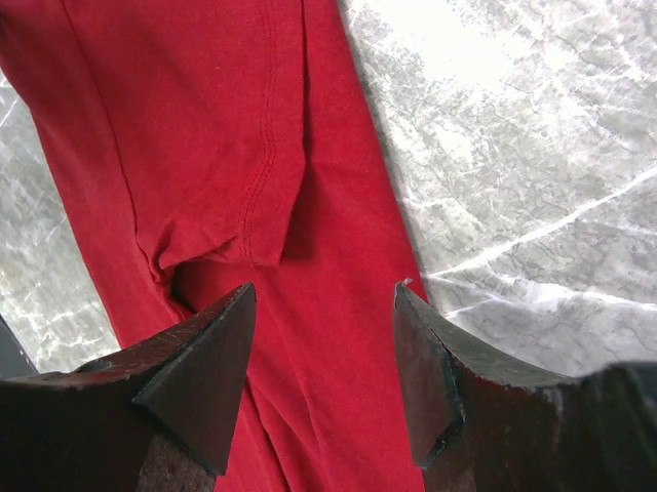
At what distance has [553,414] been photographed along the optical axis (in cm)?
4.4

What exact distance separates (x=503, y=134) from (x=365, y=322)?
0.111 metres

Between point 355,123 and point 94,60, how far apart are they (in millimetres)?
195

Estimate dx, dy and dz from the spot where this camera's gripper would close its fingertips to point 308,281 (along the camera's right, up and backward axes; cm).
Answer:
(-1.0, -0.2, -7.3)

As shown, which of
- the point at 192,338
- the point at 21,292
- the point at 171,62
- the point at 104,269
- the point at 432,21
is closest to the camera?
the point at 192,338

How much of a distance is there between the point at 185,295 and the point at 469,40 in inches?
8.46

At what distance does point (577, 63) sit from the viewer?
0.493 feet

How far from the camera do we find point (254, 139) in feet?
0.699

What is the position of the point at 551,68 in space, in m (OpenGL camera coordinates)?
(0.083, 0.068, -0.154)

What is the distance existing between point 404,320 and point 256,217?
107 millimetres

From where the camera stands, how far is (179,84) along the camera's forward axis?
23.3cm

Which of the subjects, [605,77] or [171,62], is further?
[171,62]

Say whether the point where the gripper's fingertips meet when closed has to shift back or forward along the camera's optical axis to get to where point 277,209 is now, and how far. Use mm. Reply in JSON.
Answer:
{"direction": "forward", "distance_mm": 50}

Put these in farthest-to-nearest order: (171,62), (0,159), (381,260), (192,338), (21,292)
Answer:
(21,292) → (0,159) → (171,62) → (381,260) → (192,338)

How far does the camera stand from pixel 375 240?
197 mm

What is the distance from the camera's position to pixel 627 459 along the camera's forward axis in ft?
0.110

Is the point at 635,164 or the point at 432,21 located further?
the point at 432,21

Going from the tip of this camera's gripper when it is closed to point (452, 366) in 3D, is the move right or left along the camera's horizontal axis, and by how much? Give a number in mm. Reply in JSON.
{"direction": "right", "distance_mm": 27}

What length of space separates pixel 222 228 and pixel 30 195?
0.837 feet

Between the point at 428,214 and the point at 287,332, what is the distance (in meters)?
0.108

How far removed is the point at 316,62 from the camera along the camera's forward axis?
189 mm

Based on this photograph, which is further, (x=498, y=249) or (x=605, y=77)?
(x=498, y=249)

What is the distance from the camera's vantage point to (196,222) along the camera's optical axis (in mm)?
213

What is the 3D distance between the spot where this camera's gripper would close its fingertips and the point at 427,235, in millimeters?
68

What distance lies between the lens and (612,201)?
0.155m

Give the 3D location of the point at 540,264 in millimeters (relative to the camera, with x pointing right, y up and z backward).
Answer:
(87, -9, -172)

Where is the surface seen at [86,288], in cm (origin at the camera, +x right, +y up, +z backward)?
(-21.2, -3.8, -33.9)
